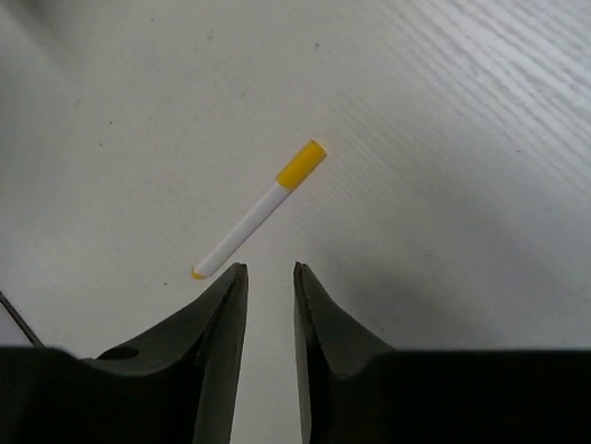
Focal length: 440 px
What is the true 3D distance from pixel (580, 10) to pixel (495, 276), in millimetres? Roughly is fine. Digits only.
128

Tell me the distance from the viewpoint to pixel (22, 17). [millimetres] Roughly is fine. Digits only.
326

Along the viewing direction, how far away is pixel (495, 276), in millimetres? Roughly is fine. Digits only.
227

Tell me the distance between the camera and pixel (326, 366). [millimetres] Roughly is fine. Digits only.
68

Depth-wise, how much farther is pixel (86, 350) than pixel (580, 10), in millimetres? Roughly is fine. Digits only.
170

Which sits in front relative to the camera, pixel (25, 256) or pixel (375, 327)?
pixel (375, 327)

